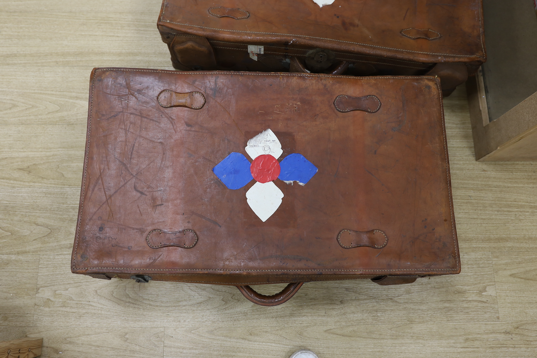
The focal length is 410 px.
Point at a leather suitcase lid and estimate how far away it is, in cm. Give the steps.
Pixel: (311, 219)
Endpoints: (83, 173), (448, 179)
Span in pixels = sqrt((448 - 83)^2 + (179 - 173)^2) = 365 px
Actual span ≈ 70.7 cm
Depth = focal length * actual span / span in pixels = 410 * 70.7 / 365 = 79.4 cm
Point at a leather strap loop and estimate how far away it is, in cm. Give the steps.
Pixel: (272, 298)
Endpoints: (244, 296), (303, 284)
Span in pixels = sqrt((303 - 244)^2 + (296 - 284)^2) = 60 px
Actual span ≈ 12.5 cm
Depth = focal length * actual span / span in pixels = 410 * 12.5 / 60 = 85.4 cm
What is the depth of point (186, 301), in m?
0.957
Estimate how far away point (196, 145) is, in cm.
80.8
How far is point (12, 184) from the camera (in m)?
0.996
